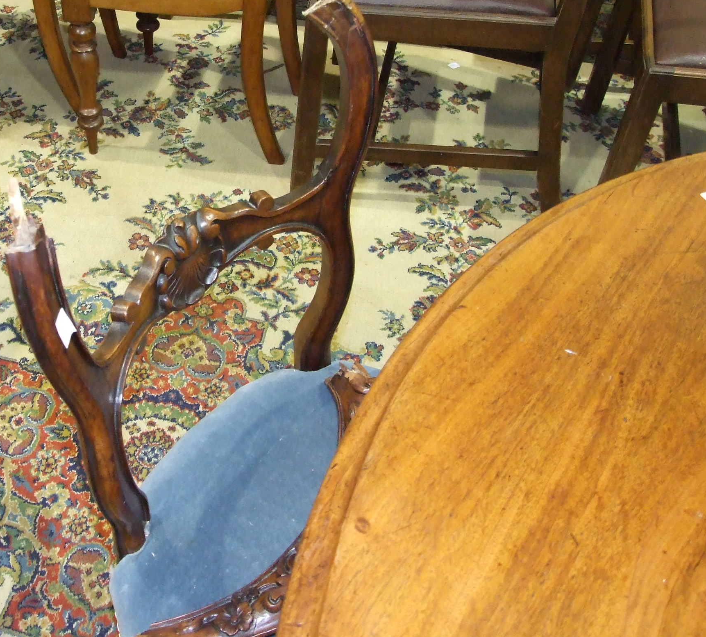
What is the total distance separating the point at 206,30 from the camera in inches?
83.9

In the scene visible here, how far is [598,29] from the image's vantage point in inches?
89.1

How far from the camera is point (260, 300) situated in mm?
1444

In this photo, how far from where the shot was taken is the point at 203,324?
140cm

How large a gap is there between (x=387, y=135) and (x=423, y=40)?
53 cm

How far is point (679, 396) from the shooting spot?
53 cm

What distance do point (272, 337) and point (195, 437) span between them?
685mm

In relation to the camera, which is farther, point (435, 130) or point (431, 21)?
point (435, 130)

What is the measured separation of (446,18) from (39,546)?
111 cm

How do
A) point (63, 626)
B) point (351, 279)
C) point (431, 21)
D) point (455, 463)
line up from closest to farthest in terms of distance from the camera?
point (455, 463) < point (351, 279) < point (63, 626) < point (431, 21)

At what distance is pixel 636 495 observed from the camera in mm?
471

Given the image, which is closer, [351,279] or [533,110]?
[351,279]

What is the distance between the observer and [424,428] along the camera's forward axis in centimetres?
49

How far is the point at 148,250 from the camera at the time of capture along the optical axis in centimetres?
49

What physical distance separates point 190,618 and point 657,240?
52cm

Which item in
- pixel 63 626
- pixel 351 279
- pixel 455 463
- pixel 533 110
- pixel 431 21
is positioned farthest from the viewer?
pixel 533 110

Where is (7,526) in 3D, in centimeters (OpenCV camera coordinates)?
(-54, 33, 112)

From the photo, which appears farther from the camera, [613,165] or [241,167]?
[241,167]

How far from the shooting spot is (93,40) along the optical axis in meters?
1.51

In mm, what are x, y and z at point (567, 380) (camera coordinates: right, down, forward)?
(162, 46, 531)

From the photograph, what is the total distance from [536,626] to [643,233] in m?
0.38

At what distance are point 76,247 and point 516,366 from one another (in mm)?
1218

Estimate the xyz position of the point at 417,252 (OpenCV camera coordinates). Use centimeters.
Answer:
(14, -15, 156)
